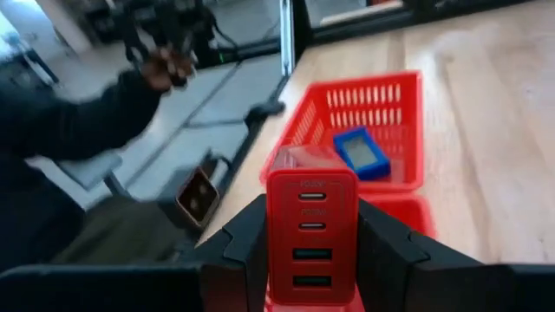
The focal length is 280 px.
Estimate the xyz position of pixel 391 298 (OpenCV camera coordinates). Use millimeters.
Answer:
(27, 34, 67)

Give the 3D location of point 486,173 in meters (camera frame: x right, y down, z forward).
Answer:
(0.164, 0.013, 0.221)

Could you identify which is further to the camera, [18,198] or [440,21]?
[18,198]

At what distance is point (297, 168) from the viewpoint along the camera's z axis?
0.273 ft

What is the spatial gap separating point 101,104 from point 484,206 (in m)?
0.616

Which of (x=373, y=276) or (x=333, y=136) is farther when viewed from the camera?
(x=333, y=136)

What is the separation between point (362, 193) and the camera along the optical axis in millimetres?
174

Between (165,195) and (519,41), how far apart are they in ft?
1.468

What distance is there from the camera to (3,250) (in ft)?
1.480

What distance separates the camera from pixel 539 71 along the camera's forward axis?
11.52 inches

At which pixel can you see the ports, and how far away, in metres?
(312, 251), 0.085 metres

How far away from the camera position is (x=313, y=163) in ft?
0.295

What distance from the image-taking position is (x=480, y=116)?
0.885 feet

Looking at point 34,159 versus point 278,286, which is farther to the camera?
point 34,159

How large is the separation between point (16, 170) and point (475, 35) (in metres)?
0.799

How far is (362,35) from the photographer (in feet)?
1.706

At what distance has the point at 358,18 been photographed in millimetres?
548

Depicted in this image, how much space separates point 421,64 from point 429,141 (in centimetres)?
16.3
